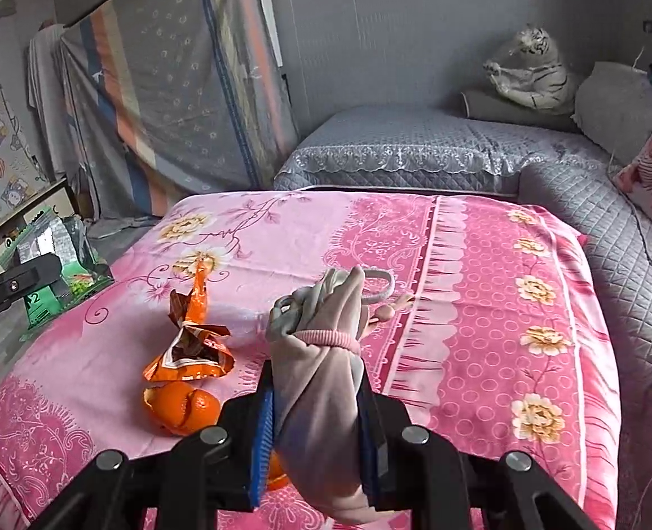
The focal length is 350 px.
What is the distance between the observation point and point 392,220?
508 mm

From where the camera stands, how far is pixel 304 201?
0.60 meters

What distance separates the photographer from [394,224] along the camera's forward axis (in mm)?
499

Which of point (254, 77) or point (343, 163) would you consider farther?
point (254, 77)

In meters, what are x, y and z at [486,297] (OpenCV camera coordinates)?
(0.176, 0.034, 0.350)

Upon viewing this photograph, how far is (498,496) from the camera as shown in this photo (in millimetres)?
60

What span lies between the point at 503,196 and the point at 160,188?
205.2 centimetres

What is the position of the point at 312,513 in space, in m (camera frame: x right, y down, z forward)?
(-0.008, 0.173, 0.197)

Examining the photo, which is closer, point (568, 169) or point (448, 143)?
point (568, 169)

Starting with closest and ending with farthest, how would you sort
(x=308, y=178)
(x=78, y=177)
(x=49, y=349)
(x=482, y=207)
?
(x=49, y=349)
(x=482, y=207)
(x=308, y=178)
(x=78, y=177)

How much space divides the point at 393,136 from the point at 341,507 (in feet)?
4.80

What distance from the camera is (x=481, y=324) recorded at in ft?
1.05

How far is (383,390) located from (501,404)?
105 millimetres

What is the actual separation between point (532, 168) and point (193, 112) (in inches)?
70.08

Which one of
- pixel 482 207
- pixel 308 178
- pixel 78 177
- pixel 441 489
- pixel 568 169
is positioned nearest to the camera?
pixel 441 489

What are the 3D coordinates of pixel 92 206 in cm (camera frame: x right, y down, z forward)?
(-192.1, -50.9, 236.6)

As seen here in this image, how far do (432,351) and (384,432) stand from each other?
0.802ft

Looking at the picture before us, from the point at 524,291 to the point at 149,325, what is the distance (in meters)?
0.45

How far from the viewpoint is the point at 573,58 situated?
1.45 meters

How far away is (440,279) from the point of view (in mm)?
388

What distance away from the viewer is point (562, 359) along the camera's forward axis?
0.876 feet

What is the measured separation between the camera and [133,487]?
0.06 m
